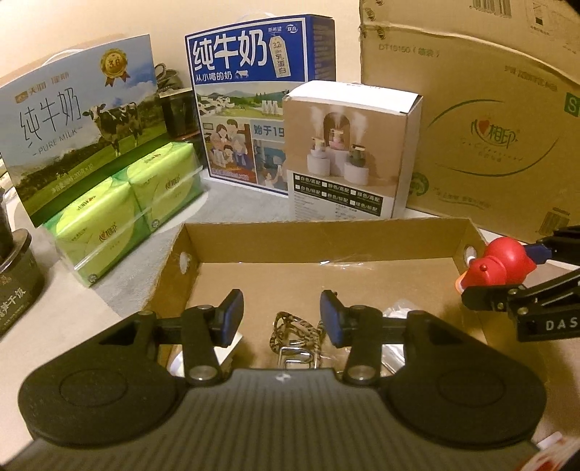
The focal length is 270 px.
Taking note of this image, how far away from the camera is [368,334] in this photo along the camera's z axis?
81 millimetres

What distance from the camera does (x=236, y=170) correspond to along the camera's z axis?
45.8cm

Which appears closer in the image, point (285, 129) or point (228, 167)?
point (285, 129)

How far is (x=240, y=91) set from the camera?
35.8 cm

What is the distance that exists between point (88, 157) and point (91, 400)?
37.4 cm

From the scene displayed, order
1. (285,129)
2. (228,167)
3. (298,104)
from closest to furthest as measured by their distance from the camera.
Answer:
(298,104)
(285,129)
(228,167)

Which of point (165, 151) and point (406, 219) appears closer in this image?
point (406, 219)

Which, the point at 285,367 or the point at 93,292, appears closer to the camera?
the point at 285,367

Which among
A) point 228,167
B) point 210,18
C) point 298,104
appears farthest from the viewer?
point 210,18

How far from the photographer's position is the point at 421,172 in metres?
0.35

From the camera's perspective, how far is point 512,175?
0.27 metres

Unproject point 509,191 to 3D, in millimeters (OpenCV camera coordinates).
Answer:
(323, -54, 281)

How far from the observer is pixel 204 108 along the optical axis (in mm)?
409

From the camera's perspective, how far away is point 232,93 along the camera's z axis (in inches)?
14.44

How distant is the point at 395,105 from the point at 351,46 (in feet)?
2.33

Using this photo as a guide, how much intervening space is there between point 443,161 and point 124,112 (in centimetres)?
46.6

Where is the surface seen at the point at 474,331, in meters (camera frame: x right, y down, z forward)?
(0.202, 0.107, 0.216)

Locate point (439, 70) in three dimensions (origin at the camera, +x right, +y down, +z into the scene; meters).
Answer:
(0.195, -0.198, 0.250)

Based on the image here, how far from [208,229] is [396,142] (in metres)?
0.21

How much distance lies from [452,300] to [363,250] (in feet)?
0.40

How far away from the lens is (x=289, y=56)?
0.957 ft

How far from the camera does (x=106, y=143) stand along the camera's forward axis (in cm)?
31.7

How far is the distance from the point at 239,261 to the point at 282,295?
0.228 ft
